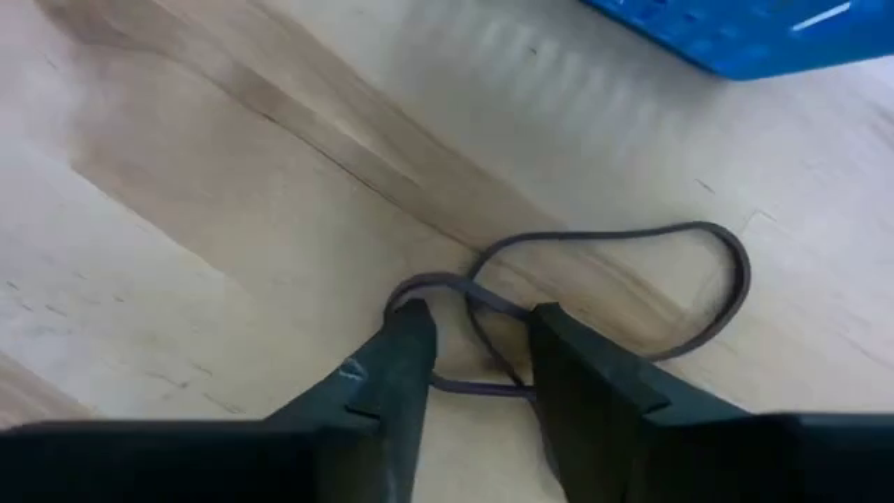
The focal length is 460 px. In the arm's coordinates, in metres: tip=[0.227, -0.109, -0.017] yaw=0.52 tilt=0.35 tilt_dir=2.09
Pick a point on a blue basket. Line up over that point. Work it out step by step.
Blue basket: pixel (752, 39)
Going straight down, the gripper lands at: (488, 325)
Offset right in the image ≈ 0.050 m
Offset up in the image ≈ 0.060 m
Image right, in the arm's axes = (cos(yaw), sin(yaw)) = (cos(0.52), sin(0.52)) = (0.868, 0.497)
Image up, in the arm's axes = (-sin(yaw), cos(yaw)) = (-0.497, 0.868)
Move = offset right × image right + offset up × image up = 0.050 × (0.868, 0.497) + 0.060 × (-0.497, 0.868) = (0.014, 0.077) m
Target = tip + move = (0.227, -0.109) + (0.014, 0.077) = (0.241, -0.032) m
Length of the move = √(0.014² + 0.077²) = 0.078 m
Lined up to begin with (within 0.02 m)? 0.078 ≥ 0.02, so no
